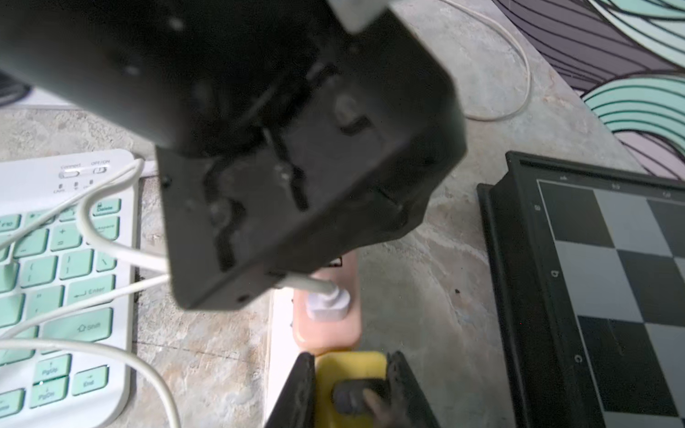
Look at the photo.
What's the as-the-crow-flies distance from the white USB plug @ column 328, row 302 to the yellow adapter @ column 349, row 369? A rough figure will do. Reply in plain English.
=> The straight-line distance between the white USB plug @ column 328, row 302 and the yellow adapter @ column 349, row 369 is 2 cm.
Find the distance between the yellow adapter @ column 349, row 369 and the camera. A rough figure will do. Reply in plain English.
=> Measured from the camera, the yellow adapter @ column 349, row 369 is 9 cm away.
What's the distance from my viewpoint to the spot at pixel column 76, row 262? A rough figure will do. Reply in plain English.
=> The spot at pixel column 76, row 262 lies at roughly 17 cm from the camera.
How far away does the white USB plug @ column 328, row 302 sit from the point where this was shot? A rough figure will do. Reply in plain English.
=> The white USB plug @ column 328, row 302 appears at a camera distance of 10 cm.
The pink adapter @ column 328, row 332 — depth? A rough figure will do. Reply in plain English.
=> Relative to the camera, the pink adapter @ column 328, row 332 sits at a depth of 10 cm.
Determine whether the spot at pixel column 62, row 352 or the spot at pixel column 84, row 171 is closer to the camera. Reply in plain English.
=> Depth-wise, of the spot at pixel column 62, row 352 and the spot at pixel column 84, row 171, the nearer is the spot at pixel column 62, row 352.
